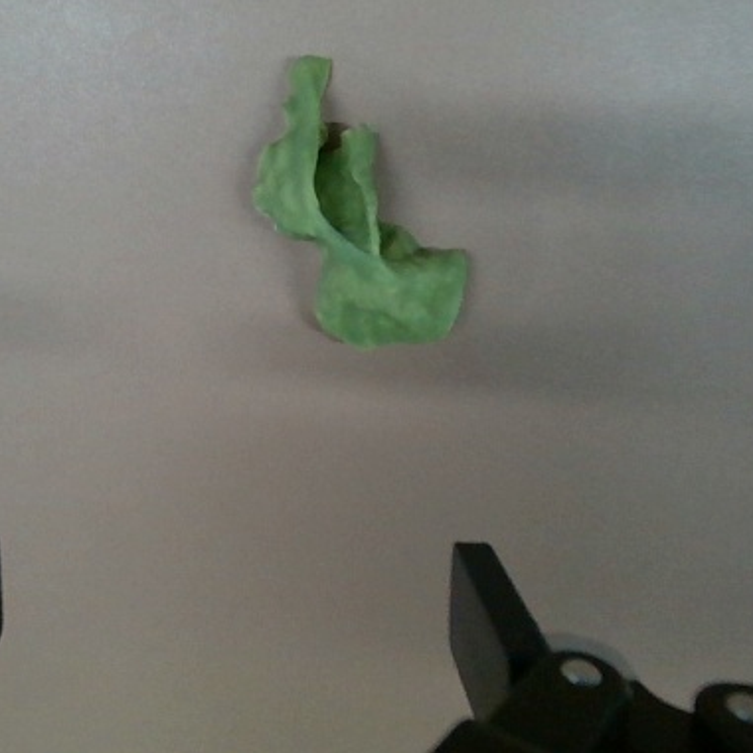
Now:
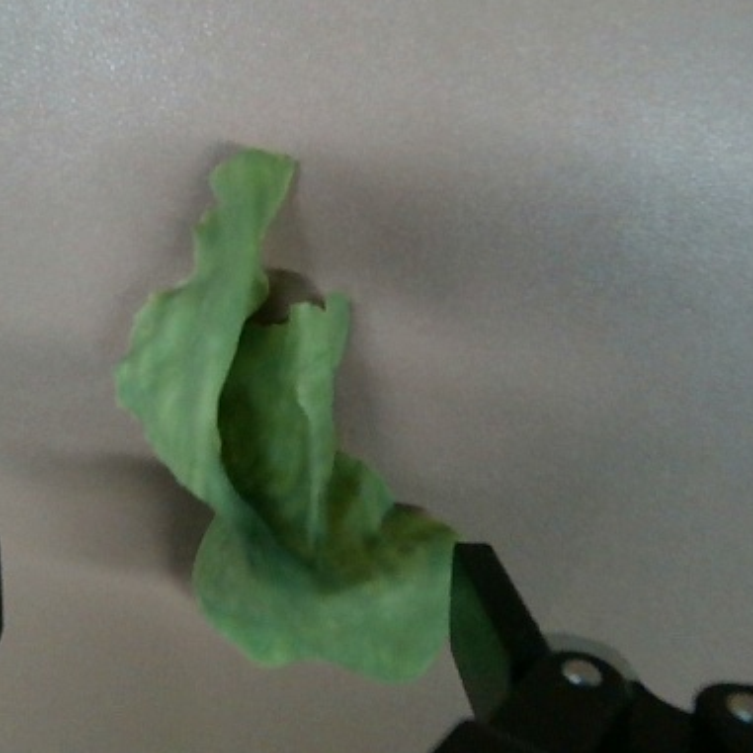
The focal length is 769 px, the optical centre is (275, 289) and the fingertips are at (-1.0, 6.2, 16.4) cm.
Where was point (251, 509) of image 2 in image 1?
[340, 235]
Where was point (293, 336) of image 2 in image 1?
[345, 148]
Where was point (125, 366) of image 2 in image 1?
[258, 186]
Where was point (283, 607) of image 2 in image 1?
[364, 286]
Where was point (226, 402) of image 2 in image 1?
[317, 187]
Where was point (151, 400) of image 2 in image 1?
[277, 195]
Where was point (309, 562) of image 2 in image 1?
[374, 256]
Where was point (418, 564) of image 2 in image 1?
[434, 263]
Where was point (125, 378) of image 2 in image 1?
[259, 192]
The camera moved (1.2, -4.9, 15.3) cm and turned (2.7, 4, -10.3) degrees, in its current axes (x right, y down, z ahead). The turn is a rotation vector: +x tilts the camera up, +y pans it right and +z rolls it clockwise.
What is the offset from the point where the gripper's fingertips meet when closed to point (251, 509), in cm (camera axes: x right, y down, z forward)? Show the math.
In image 1: (340, 235)
Lens distortion: small
Without the rotation = (340, 235) rotated by (-2.7, -4, 10.3) degrees = (292, 279)
Parallax in y = 279 - 509 = -230 px
Pixels from centre = 279 - 289 = -10 px
Depth = (focal length × move down - pixels from centre × move ahead) / parallax = (769 × (-4.9) - (-10) × 15.3) / (-230) = (-3768.1 - (-153)) / (-230) = -3615.1 / (-230) = 15.7 cm
Right of the camera = (x - centre x) × depth / focal length = (251 - 275) × 15.7 / 769 = -0.5 cm
Down from the camera = (y - centre y) × depth / focal length = (509 - 289) × 15.7 / 769 = 4.5 cm
From the fingertips = (right, down, depth) - fingertips = (-0.5, 4.5, 15.7) - (-1.0, 6.2, 16.4) = (0.5, -1.7, -0.7) cm
Would closing now pinch that exact spot? maybe
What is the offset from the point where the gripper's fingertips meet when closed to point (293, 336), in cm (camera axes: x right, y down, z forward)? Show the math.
In image 1: (345, 148)
Lens distortion: small
Without the rotation = (345, 148) rotated by (-2.7, -4, 10.3) degrees = (312, 195)
Parallax in y = 195 - 336 = -141 px
Pixels from centre = 195 - 289 = -94 px
Depth = (focal length × move down - pixels from centre × move ahead) / parallax = (769 × (-4.9) - (-94) × 15.3) / (-141) = (-3768.1 - (-1438.2)) / (-141) = -2329.9 / (-141) = 16.5 cm
Right of the camera = (x - centre x) × depth / focal length = (293 - 275) × 16.5 / 769 = 0.4 cm
Down from the camera = (y - centre y) × depth / focal length = (336 - 289) × 16.5 / 769 = 1.0 cm
From the fingertips = (right, down, depth) - fingertips = (0.4, 1.0, 16.5) - (-1.0, 6.2, 16.4) = (1.4, -5.2, 0.1) cm
Would closing now pinch that exact spot? no
